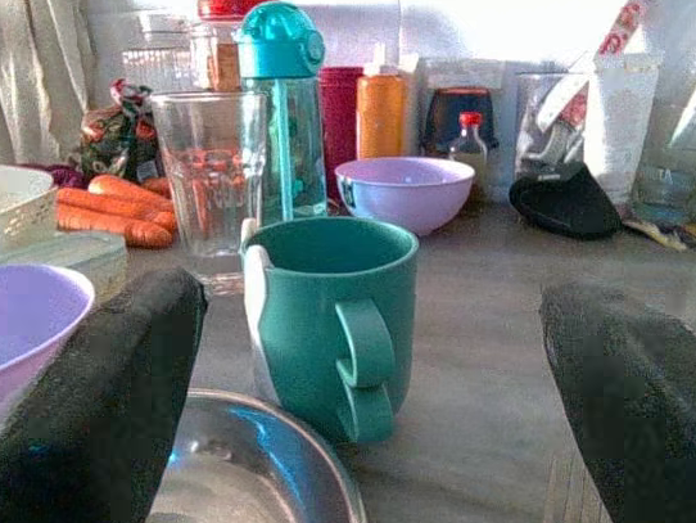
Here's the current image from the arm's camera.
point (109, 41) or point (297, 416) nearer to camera Weighing point (109, 41) against point (297, 416) for camera distance, the nearer is point (297, 416).
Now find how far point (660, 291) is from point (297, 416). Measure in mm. The direct distance between point (297, 416) and point (660, 291) works out to 312 millimetres.
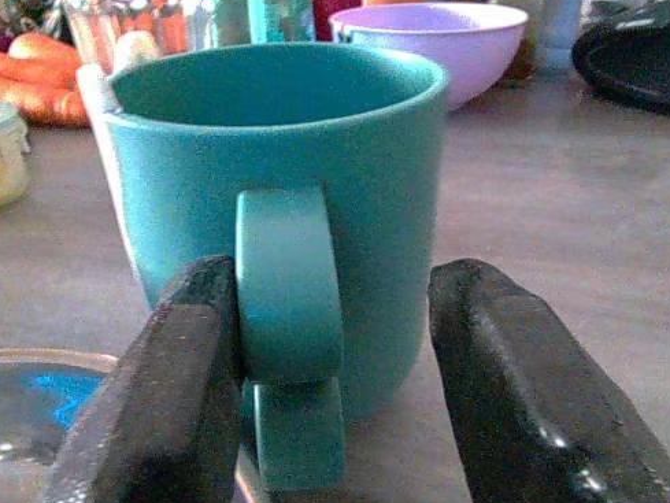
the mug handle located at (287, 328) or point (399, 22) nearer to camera Weighing the mug handle located at (287, 328) against point (399, 22) for camera distance, the nearer is the mug handle located at (287, 328).
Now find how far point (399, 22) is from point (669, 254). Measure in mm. The direct distance between point (669, 254) and point (399, 22) works out to 307 millimetres.
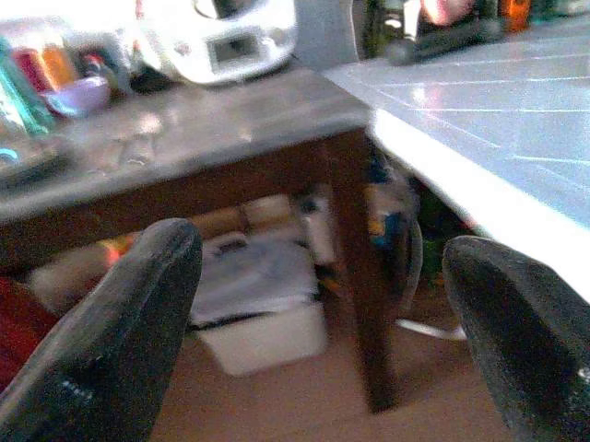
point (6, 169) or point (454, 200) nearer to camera Weighing point (6, 169) against point (454, 200) for camera distance, the nearer is point (454, 200).
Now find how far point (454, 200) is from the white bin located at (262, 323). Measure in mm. The direct distance between the white bin located at (262, 323) and point (454, 200) works out to 717 millimetres.
